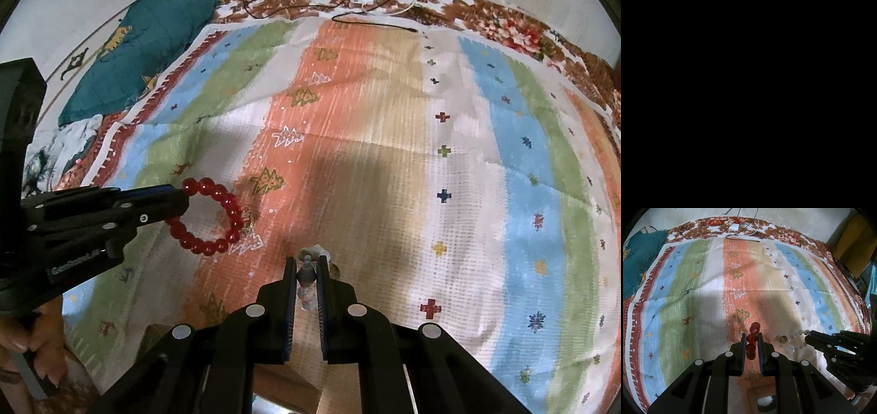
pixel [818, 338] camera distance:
0.13 m.
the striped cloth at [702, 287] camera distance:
0.23 m.
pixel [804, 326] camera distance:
0.27 m.
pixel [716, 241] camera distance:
0.38 m.
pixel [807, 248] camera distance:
0.65 m.
